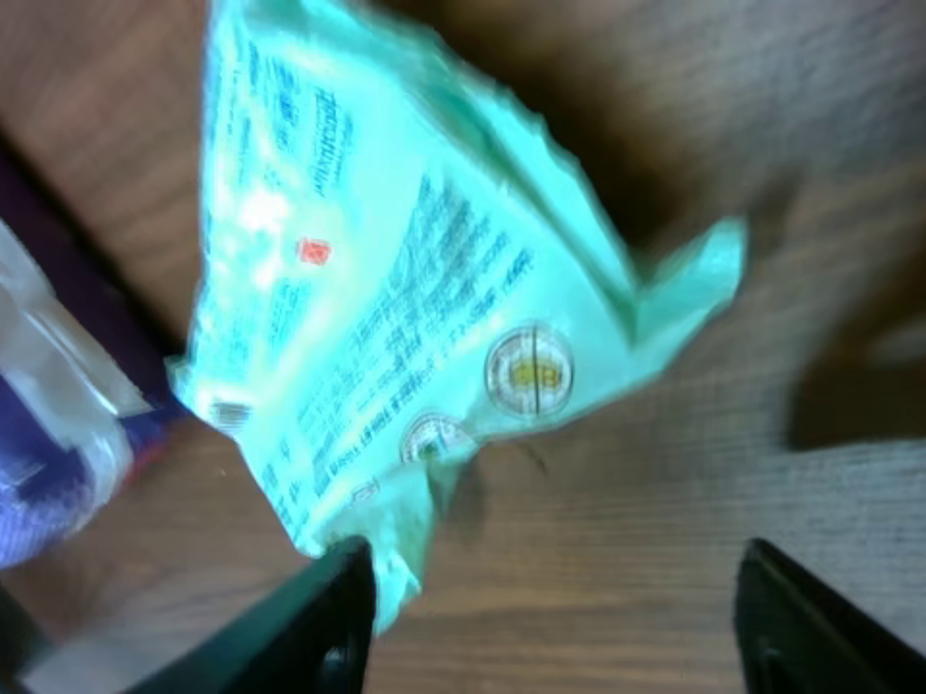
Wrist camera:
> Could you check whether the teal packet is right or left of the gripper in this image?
left
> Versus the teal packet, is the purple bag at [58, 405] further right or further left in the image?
left
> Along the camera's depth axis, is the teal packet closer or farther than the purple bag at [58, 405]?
closer
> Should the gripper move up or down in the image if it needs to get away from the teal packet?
down
